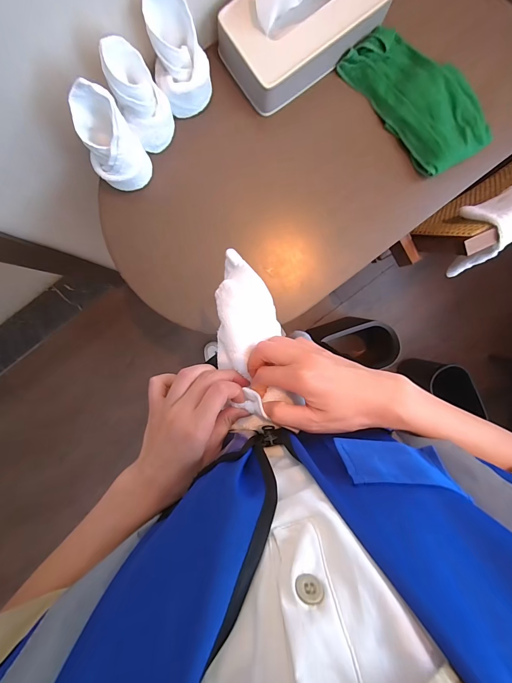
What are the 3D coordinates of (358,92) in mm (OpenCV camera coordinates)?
(176, -429, 575)

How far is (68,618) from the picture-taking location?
20.7 cm

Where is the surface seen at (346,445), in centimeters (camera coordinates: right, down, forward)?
(6.7, 7.8, 24.9)

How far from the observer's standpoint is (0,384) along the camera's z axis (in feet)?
4.59

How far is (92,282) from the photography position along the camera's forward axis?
1.36 meters

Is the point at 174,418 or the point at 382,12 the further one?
the point at 382,12

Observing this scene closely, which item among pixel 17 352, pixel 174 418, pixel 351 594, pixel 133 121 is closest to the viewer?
pixel 351 594

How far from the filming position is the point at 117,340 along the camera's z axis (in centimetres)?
150.6

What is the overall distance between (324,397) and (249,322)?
0.10 meters

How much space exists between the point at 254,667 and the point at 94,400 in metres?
1.68

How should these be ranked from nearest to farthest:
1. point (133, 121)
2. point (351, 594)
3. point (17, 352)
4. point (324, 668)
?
1. point (324, 668)
2. point (351, 594)
3. point (133, 121)
4. point (17, 352)

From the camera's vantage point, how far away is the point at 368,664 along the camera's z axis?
0.13 metres

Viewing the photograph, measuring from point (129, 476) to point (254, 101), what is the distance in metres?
0.59

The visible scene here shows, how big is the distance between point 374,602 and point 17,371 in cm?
164.8

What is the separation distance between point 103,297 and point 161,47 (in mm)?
1091

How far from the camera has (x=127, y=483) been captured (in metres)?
0.29

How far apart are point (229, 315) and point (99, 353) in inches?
55.24

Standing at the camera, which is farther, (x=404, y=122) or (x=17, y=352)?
(x=17, y=352)

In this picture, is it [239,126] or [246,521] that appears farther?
[239,126]

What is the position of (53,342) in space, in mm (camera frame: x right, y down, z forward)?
(-866, 5, 1423)

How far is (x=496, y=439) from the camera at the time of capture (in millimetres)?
294

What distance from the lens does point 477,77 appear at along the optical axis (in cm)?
58.6

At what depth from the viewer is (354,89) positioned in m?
0.58
